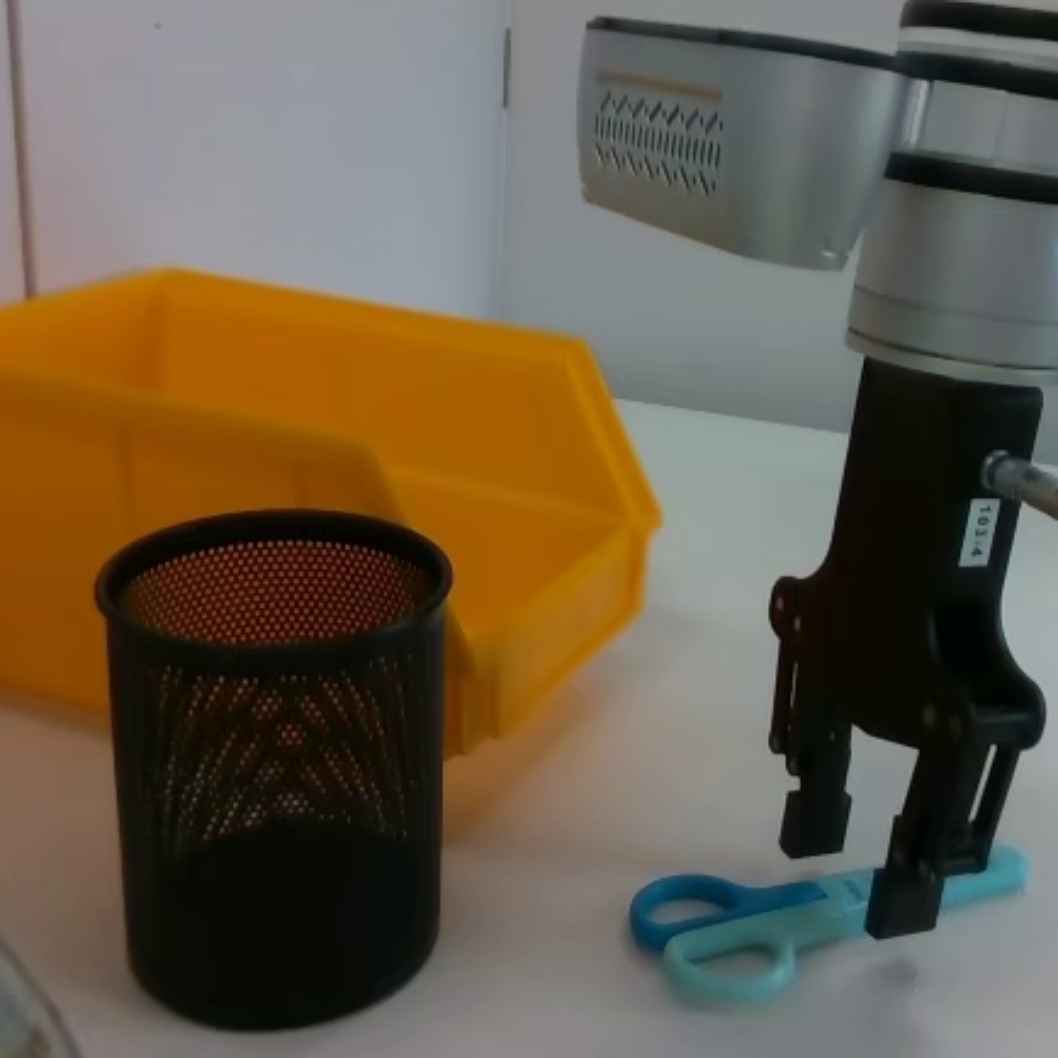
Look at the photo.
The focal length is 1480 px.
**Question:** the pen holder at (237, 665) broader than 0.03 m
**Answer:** Yep.

